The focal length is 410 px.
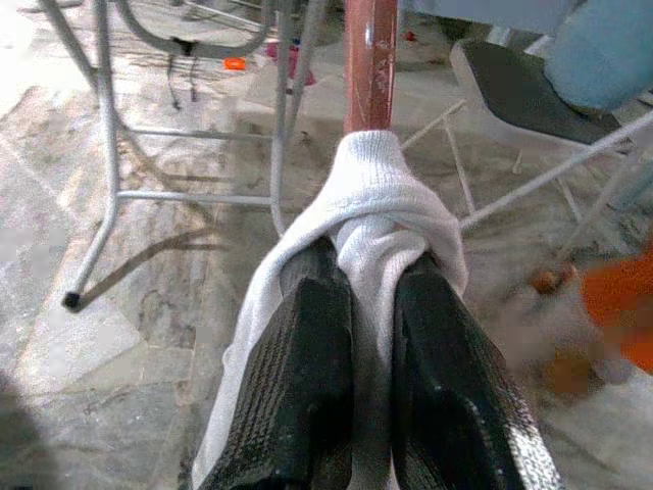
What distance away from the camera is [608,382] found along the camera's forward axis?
0.941m

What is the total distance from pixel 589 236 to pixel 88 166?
1392mm

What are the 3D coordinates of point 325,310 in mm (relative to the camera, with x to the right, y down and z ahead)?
(0, 11, 67)

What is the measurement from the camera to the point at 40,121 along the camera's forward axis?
1.108 m

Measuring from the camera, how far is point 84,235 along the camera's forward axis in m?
0.933

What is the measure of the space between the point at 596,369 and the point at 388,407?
1.022m

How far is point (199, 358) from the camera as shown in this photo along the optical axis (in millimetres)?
823

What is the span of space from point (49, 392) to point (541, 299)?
107.7 cm

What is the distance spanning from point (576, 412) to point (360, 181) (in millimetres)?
1034

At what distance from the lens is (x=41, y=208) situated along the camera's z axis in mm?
952

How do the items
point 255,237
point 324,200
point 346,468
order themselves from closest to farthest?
point 346,468 < point 324,200 < point 255,237

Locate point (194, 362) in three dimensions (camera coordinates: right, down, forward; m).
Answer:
(-0.259, 0.239, 0.817)

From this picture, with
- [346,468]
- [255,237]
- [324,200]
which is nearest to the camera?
[346,468]

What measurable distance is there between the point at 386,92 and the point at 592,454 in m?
1.029

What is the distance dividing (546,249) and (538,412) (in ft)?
1.534

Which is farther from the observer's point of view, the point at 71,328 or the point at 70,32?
the point at 71,328

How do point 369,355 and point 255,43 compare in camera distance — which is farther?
point 255,43

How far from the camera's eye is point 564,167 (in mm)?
842

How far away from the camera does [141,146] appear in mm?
1122

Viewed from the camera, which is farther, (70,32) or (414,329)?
(70,32)

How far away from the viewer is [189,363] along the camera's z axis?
814mm

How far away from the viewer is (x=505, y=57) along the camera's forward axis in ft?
3.179

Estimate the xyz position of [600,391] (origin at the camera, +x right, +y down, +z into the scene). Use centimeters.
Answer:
(61.6, 33.7, 93.1)
